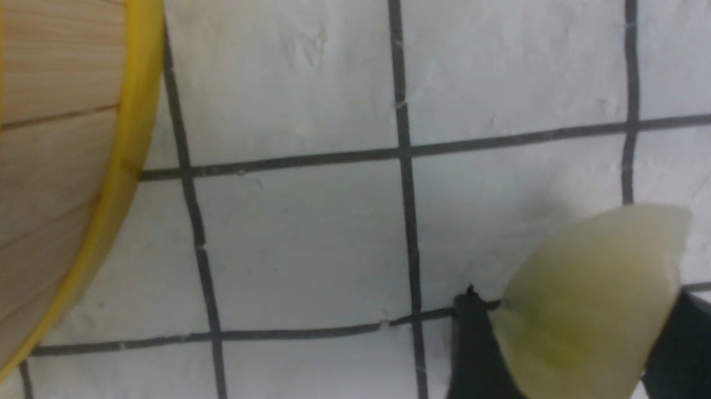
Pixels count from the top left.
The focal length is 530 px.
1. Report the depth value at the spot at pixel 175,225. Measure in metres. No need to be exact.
0.12
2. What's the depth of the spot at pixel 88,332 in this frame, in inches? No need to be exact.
5
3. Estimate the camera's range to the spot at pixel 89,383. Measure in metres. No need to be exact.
0.13
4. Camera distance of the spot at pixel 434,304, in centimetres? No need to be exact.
12
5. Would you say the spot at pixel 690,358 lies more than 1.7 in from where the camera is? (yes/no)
yes
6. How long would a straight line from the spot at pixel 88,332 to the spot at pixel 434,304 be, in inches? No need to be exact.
3
